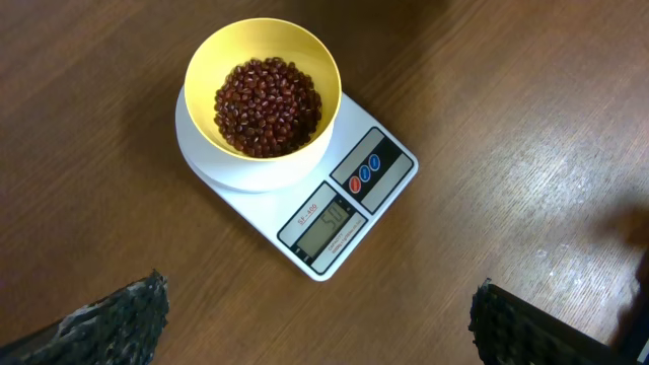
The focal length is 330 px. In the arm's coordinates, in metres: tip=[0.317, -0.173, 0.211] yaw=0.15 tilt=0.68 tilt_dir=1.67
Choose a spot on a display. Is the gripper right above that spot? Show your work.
Display: at (335, 216)
Spot straight below the gripper: (313, 271)
Offset right in the image ≈ 0.019 m
Offset up in the image ≈ 0.050 m
Image right, in the arm's axes = (cos(yaw), sin(yaw)) = (cos(0.15), sin(0.15)) = (0.989, 0.149)
Image up, in the arm's axes = (-sin(yaw), cos(yaw)) = (-0.149, 0.989)
Move = offset right * image right + offset up * image up = 0.019 * (0.989, 0.149) + 0.050 * (-0.149, 0.989) = (0.011, 0.052) m
New position = tip + move = (0.317, -0.173) + (0.011, 0.052) = (0.328, -0.121) m
Distance to move = sqrt(0.011^2 + 0.052^2) = 0.053 m
Lined up (within 0.02 m)? 0.053 >= 0.02, so no
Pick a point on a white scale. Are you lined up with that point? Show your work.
White scale: at (314, 206)
Spot straight below the gripper: (313, 271)
Offset right in the image ≈ 0.000 m
Offset up in the image ≈ 0.058 m
Image right, in the arm's axes = (cos(yaw), sin(yaw)) = (cos(0.15), sin(0.15)) = (0.989, 0.149)
Image up, in the arm's axes = (-sin(yaw), cos(yaw)) = (-0.149, 0.989)
Move = offset right * image right + offset up * image up = 0.000 * (0.989, 0.149) + 0.058 * (-0.149, 0.989) = (-0.009, 0.057) m
New position = tip + move = (0.317, -0.173) + (-0.009, 0.057) = (0.308, -0.116) m
Distance to move = sqrt((-0.009)^2 + 0.057^2) = 0.058 m
Lined up (within 0.02 m)? 0.058 >= 0.02, so no
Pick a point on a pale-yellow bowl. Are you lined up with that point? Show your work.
Pale-yellow bowl: at (260, 39)
Spot straight below the gripper: (313, 271)
Offset right in the image ≈ -0.051 m
Offset up in the image ≈ 0.194 m
Image right, in the arm's axes = (cos(yaw), sin(yaw)) = (cos(0.15), sin(0.15)) = (0.989, 0.149)
Image up, in the arm's axes = (-sin(yaw), cos(yaw)) = (-0.149, 0.989)
Move = offset right * image right + offset up * image up = -0.051 * (0.989, 0.149) + 0.194 * (-0.149, 0.989) = (-0.079, 0.184) m
New position = tip + move = (0.317, -0.173) + (-0.079, 0.184) = (0.238, 0.011) m
Distance to move = sqrt((-0.079)^2 + 0.184^2) = 0.200 m
Lined up (within 0.02 m)? 0.200 >= 0.02, so no
